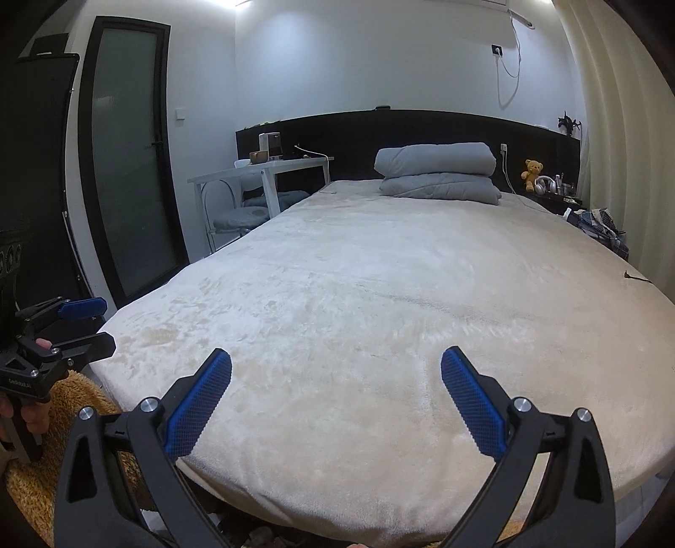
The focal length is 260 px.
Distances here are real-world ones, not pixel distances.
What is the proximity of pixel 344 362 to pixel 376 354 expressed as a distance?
0.042 m

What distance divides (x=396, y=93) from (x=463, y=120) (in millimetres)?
549

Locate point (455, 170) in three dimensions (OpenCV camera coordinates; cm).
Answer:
(64.1, -57.4, 117.1)

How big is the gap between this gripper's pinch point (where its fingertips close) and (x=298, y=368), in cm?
19.4

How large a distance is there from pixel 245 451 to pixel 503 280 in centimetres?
50.9

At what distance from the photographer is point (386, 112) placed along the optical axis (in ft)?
5.339

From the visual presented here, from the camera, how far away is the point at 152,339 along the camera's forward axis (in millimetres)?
346

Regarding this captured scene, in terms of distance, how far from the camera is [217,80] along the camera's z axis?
1577 mm

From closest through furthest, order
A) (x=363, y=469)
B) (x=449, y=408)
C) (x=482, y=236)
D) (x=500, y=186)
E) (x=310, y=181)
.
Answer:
(x=363, y=469) < (x=449, y=408) < (x=482, y=236) < (x=500, y=186) < (x=310, y=181)

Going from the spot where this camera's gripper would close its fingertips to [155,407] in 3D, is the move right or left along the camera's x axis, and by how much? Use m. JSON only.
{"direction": "left", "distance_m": 0.059}

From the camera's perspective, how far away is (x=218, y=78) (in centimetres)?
157.5

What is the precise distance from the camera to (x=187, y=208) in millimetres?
1656

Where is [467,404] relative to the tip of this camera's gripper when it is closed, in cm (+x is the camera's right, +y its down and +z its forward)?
(5.0, 1.1, -4.8)

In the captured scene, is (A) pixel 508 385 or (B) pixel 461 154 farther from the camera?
(B) pixel 461 154

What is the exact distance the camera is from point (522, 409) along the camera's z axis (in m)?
0.059

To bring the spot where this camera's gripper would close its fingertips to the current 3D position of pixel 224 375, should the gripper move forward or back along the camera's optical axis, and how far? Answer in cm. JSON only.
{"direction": "back", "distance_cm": 2.7}

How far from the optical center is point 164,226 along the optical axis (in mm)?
1485

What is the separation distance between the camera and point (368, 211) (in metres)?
0.992

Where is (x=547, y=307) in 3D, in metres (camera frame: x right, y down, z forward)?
(0.378, 0.049, 0.341)

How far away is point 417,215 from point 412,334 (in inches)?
26.66

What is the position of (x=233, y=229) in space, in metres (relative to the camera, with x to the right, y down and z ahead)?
(-0.607, -0.302, 1.453)

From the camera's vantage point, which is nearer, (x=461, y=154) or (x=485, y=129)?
(x=461, y=154)

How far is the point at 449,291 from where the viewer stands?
418 mm

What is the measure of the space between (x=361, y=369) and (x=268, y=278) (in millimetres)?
285

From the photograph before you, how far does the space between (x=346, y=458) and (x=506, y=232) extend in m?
0.800

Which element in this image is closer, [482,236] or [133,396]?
[133,396]

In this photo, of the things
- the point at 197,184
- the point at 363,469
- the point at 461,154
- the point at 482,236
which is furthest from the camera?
the point at 197,184
